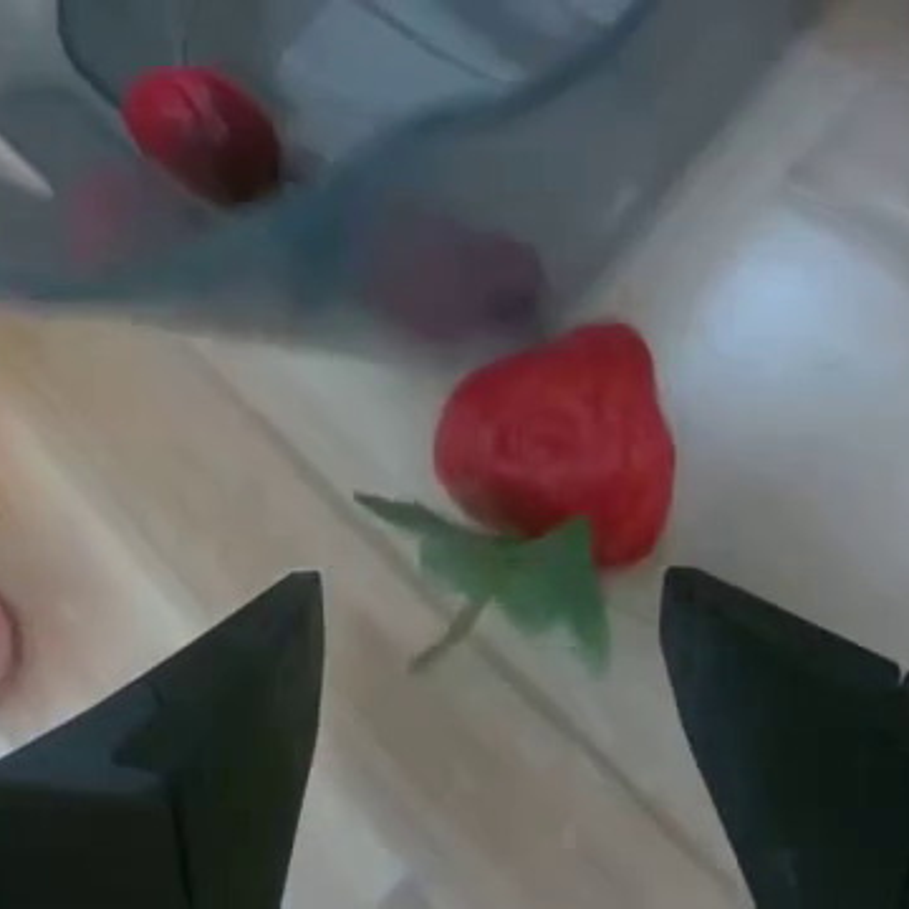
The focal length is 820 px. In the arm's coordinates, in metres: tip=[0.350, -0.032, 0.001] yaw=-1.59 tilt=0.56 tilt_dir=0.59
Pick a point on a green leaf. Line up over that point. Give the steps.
Green leaf: at (551, 582)
Spot straight below the gripper: (516, 593)
Offset right in the image ≈ 0.005 m
Offset up in the image ≈ 0.002 m
Image right, in the arm's axes = (cos(yaw), sin(yaw)) = (cos(-1.59), sin(-1.59)) = (-0.019, -1.000)
Image up, in the arm's axes = (-sin(yaw), cos(yaw)) = (1.000, -0.019)
Move = offset right × image right + offset up × image up = 0.005 × (-0.019, -1.000) + 0.002 × (1.000, -0.019) = (0.002, -0.005) m
Goal = tip + move = (0.350, -0.032) + (0.002, -0.005) = (0.352, -0.037) m
Length of the move = √(0.002² + (-0.005)²) = 0.005 m
Lined up before moving (within 0.02 m)? 0.005 < 0.02, so yes
